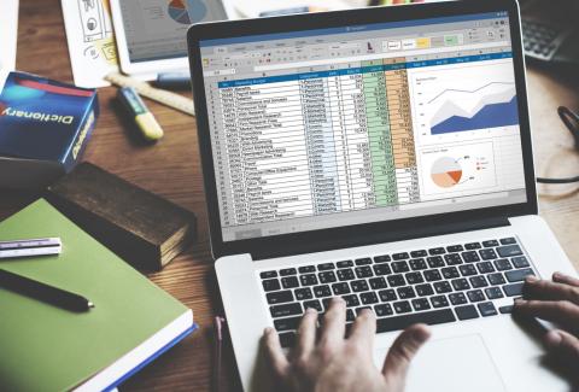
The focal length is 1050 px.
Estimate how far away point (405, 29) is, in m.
1.117
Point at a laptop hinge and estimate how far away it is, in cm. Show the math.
Pixel: (384, 237)
Endpoints: (251, 253), (509, 222)
Span in the image = √((509 − 251)² + (253 − 222)²) = 260 px
True span ≈ 27.9 cm
Distance from the camera = focal length × true span ÷ span in the image = 1050 × 27.9 ÷ 260 = 112.7 cm
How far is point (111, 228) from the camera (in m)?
1.104
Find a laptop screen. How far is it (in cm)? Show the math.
Pixel: (362, 123)
Endpoints: (212, 142), (516, 106)
Span in the image = √((516 − 212)² + (142 − 106)²) = 306 px
True span ≈ 32.7 cm
Distance from the camera = focal length × true span ÷ span in the image = 1050 × 32.7 ÷ 306 = 112.2 cm
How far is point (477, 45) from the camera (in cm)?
113.0
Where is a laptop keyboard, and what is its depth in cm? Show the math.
Pixel: (403, 286)
Endpoints: (265, 298), (533, 271)
Span in the image = √((533 − 265)² + (298 − 271)²) = 269 px
True span ≈ 27.4 cm
Distance from the camera = focal length × true span ÷ span in the image = 1050 × 27.4 ÷ 269 = 107.0 cm
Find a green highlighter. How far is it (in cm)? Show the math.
Pixel: (140, 113)
Endpoints: (122, 88), (158, 139)
Span in the image = √((158 − 122)² + (139 − 88)²) = 62 px
True span ≈ 7.6 cm
Distance from the camera = focal length × true span ÷ span in the image = 1050 × 7.6 ÷ 62 = 128.7 cm
